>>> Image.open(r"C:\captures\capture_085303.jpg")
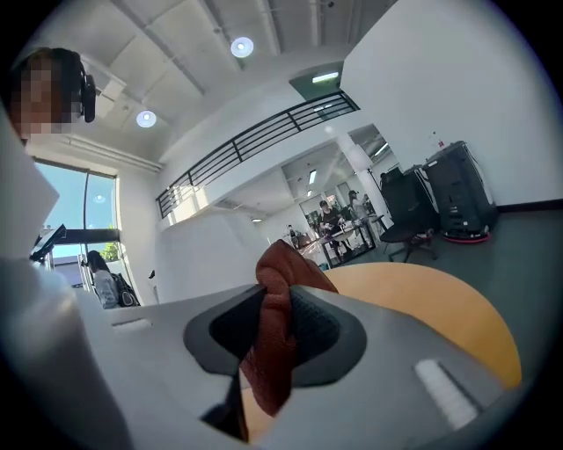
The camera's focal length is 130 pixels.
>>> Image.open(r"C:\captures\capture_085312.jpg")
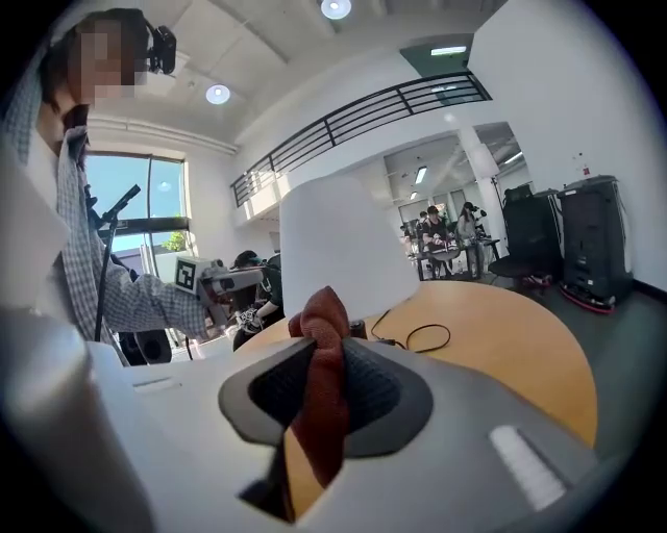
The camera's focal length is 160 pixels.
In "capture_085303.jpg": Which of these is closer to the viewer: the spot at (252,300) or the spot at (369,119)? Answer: The spot at (252,300).
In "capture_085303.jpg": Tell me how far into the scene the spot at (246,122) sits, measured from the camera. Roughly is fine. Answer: 2.8 metres.
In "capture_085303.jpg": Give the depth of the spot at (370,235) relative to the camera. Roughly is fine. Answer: 2.1 metres.
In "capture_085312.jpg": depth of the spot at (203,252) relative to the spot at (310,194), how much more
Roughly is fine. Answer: 2.7 metres.
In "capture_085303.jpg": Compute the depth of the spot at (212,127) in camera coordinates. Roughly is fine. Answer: 2.9 metres.
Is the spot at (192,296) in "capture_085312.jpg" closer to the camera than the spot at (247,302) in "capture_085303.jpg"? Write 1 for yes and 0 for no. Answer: 0
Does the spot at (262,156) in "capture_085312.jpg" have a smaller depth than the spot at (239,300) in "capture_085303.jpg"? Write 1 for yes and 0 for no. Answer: 0
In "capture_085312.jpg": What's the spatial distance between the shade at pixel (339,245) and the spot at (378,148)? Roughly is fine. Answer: 2.8 metres.
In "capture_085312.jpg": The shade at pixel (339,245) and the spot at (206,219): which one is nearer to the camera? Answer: The shade at pixel (339,245).
